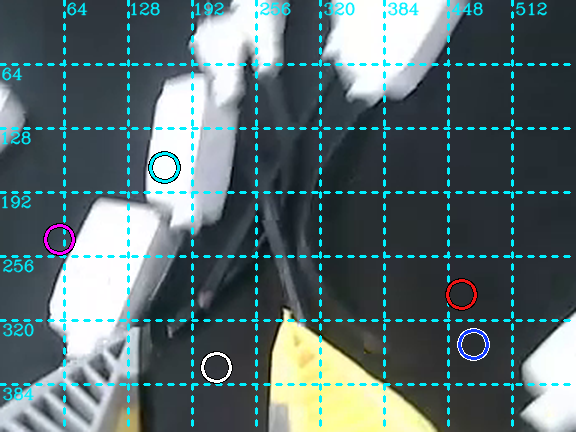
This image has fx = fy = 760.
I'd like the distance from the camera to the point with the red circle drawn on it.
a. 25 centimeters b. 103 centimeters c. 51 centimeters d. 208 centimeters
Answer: a. 25 centimeters
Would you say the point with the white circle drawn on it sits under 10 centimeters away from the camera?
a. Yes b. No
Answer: b. No
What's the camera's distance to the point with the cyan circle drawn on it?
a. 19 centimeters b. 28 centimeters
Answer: b. 28 centimeters
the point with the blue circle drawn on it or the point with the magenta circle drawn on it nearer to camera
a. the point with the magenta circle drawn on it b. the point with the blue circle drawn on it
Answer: b. the point with the blue circle drawn on it
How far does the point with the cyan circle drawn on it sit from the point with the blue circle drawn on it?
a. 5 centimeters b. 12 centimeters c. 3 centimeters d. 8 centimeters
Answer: b. 12 centimeters
